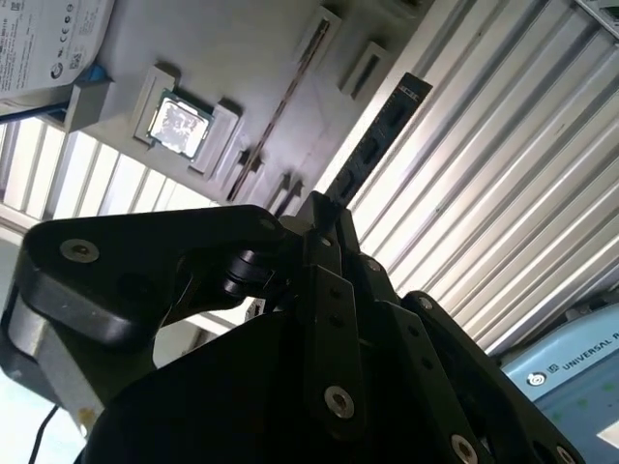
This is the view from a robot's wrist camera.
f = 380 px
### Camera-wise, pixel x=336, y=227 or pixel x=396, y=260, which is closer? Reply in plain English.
Pixel x=336, y=227 is the nearer one.

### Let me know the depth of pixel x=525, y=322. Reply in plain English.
The depth is 35.8 cm.

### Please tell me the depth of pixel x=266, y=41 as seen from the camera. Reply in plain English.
Looks like 24.5 cm.

